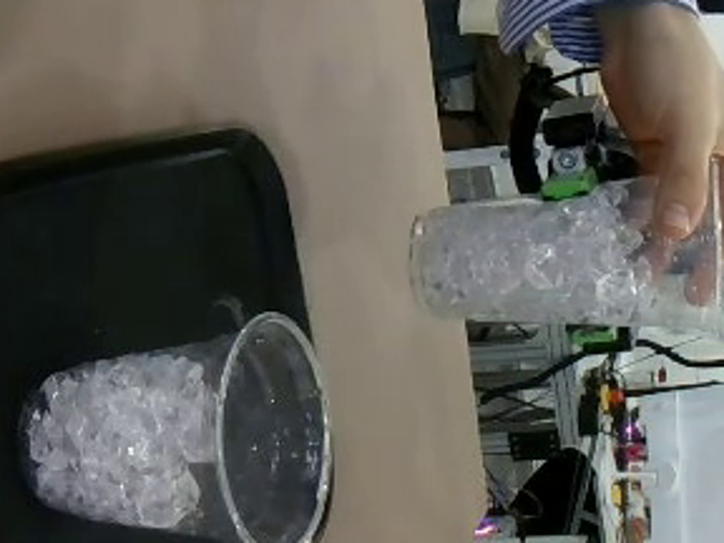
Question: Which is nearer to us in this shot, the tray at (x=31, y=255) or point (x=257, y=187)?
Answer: From the camera's viewpoint, the closer of the tray at (x=31, y=255) and point (x=257, y=187) is the tray at (x=31, y=255).

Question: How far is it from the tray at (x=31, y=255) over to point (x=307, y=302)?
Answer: Point (x=307, y=302) lies at a distance from the tray at (x=31, y=255) of about 26.7 cm.

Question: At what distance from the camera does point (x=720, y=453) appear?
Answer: Along the camera's viewing axis, point (x=720, y=453) is 250.4 cm out.

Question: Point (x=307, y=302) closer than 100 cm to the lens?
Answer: Yep.

